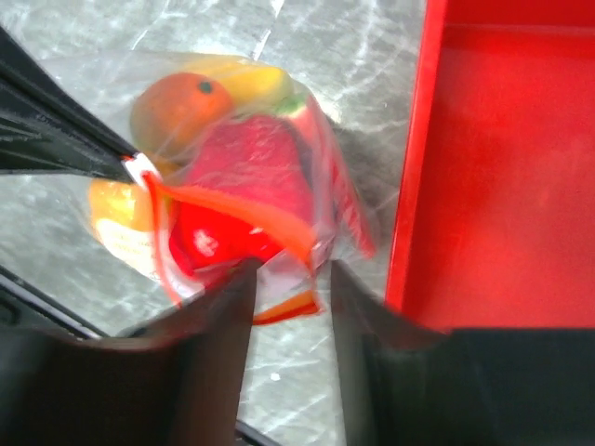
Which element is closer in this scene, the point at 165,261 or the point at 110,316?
the point at 165,261

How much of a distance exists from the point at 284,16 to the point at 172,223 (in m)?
0.272

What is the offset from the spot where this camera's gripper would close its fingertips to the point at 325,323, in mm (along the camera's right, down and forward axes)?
(28, 89, 234)

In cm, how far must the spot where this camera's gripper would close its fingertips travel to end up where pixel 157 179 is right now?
7.2

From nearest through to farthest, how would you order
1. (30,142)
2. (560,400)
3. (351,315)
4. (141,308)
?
1. (560,400)
2. (351,315)
3. (30,142)
4. (141,308)

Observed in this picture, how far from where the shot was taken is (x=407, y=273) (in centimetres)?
35.6

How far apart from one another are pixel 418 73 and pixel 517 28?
0.407 feet

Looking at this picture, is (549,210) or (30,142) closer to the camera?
(30,142)

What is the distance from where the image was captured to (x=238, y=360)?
0.368 ft

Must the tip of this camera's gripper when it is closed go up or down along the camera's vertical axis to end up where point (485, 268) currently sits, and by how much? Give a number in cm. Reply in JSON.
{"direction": "down", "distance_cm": 2.6}

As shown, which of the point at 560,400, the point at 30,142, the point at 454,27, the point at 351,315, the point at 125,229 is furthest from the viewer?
the point at 454,27

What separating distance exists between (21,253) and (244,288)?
1.520ft

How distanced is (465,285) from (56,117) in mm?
340

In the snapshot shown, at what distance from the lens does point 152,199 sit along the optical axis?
0.166 meters

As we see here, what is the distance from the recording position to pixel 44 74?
0.146 m

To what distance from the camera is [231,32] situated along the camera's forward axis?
0.358m

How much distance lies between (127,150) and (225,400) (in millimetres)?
123

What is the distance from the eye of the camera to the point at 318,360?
391 millimetres

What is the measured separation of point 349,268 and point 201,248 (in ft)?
0.746

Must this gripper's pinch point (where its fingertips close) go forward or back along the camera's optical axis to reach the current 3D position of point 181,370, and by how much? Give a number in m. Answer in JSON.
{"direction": "back", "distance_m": 0.086}

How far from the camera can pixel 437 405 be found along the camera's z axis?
1.51 inches

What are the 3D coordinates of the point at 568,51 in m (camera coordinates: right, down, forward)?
(0.222, -0.143, 0.304)

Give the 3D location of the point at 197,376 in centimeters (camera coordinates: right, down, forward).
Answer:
(-2.1, 3.1, 7.2)

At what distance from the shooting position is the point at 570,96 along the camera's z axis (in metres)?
0.308

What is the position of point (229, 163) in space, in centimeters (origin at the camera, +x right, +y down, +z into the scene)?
(-3.6, -2.8, 17.6)

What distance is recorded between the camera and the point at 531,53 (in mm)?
309

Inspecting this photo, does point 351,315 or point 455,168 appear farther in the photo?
point 455,168
